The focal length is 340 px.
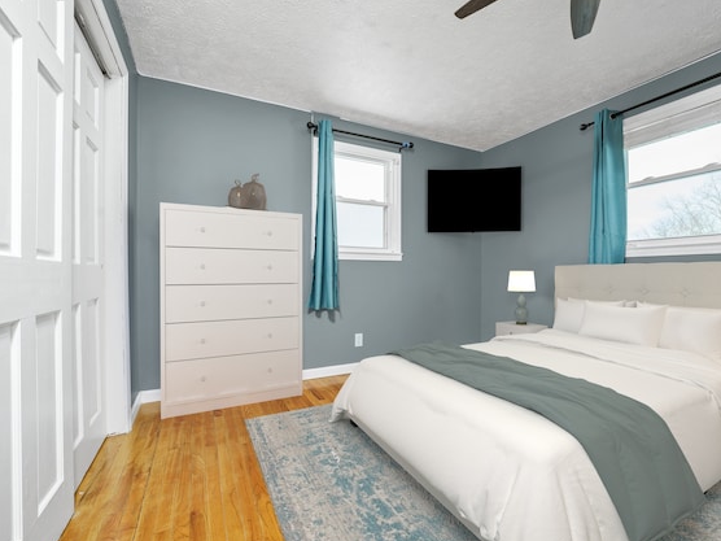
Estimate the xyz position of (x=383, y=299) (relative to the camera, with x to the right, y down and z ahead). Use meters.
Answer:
(0.26, 0.32, 3.73)

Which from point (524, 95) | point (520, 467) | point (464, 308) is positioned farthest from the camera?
point (464, 308)

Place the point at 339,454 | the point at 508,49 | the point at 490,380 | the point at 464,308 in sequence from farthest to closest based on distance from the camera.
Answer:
the point at 464,308
the point at 508,49
the point at 339,454
the point at 490,380

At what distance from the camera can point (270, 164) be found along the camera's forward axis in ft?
10.4

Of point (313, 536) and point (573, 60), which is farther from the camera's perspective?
point (573, 60)

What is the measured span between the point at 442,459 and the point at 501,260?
3.18 m

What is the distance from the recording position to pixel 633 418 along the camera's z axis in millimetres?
1216

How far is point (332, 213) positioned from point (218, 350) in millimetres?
1577

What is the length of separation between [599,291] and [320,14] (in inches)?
116

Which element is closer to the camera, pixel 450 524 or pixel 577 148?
pixel 450 524

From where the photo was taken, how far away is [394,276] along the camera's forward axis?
3.80 m

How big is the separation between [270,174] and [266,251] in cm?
87

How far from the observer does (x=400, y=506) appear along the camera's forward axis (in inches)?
57.4

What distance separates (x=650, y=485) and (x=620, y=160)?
2.76 m

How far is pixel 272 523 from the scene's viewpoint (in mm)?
1398

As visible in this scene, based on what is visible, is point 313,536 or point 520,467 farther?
point 313,536

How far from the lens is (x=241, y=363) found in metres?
2.64

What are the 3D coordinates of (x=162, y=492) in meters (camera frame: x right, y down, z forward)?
(-0.92, 1.04, 1.61)

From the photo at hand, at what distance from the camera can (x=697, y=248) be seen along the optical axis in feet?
7.97

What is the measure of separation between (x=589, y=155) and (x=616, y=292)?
1.35m

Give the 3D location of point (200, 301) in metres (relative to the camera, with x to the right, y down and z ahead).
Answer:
(-1.16, 0.23, 2.51)

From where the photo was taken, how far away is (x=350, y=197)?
3625mm

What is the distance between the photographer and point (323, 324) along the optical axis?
3.42 metres
